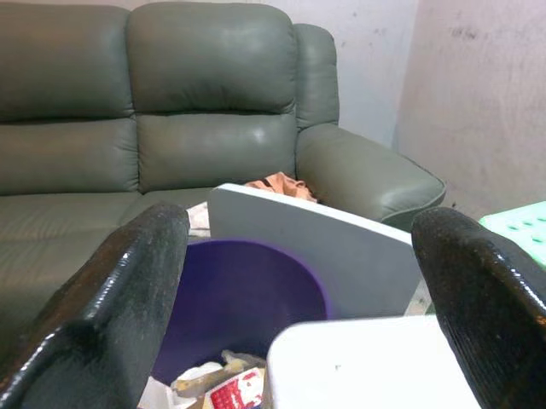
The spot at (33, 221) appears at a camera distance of 0.875 metres.
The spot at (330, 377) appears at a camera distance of 0.163 metres.
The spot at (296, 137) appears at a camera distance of 1.164 metres.
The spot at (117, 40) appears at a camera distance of 1.044 metres.
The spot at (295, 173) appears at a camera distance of 1.135 metres.
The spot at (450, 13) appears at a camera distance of 1.146 metres.
